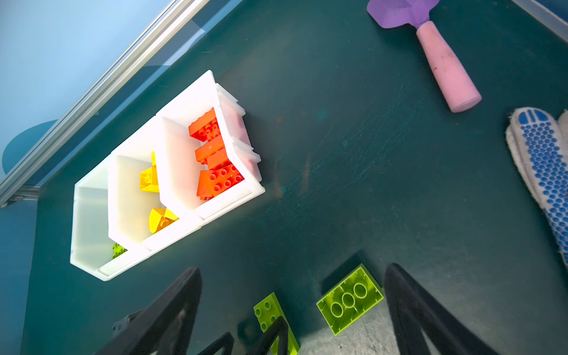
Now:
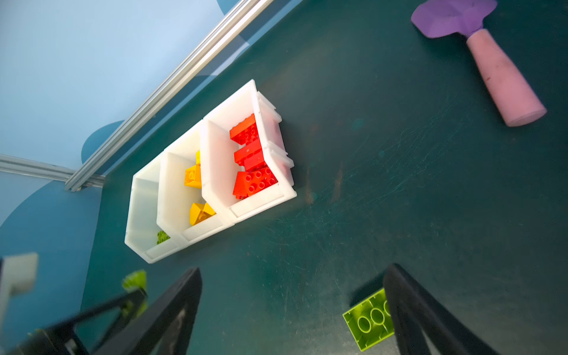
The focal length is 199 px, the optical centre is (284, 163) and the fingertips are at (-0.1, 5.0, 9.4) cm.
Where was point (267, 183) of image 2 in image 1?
[233, 181]
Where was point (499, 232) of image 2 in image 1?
[448, 209]
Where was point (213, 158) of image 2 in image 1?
[172, 158]
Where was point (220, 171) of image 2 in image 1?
[181, 172]
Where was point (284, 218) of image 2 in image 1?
[254, 215]
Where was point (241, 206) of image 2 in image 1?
[207, 208]
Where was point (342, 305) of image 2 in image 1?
[316, 294]
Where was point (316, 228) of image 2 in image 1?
[287, 221]
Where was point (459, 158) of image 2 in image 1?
[413, 143]
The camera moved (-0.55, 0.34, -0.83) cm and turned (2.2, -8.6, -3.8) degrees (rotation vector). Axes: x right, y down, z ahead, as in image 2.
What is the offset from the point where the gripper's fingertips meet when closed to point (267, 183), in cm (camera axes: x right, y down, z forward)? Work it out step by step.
In image 1: (233, 181)
Lens distortion: small
Without the rotation = (233, 181) rotated by (-2.2, 8.6, 3.8) degrees = (262, 186)
Shift in x = 262 - 267 = -5 px, too small to triangulate
Estimated depth ≈ 30.0 cm
Right of the camera ≈ -2.7 cm
Down from the camera ≈ 2.8 cm
Offset = (right, down, depth) - fingertips = (-2.7, 2.8, 30.0) - (-0.1, 5.0, 9.4) = (-2.6, -2.2, 20.6) cm
If I closed now, would that point be between the fingertips? no
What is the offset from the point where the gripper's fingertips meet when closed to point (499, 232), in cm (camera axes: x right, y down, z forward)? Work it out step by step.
In image 1: (448, 209)
Lens distortion: small
Without the rotation = (448, 209) rotated by (-2.2, 8.6, 3.8) degrees = (504, 239)
Shift in y = 239 - 232 = 7 px, too small to triangulate
Estimated depth ≈ 18.5 cm
Right of the camera ≈ 20.0 cm
Down from the camera ≈ 6.1 cm
Offset = (right, down, depth) - fingertips = (20.0, 6.1, 18.5) - (-0.1, 5.0, 9.4) = (20.1, 1.1, 9.1) cm
If I closed now, would that point be between the fingertips? no
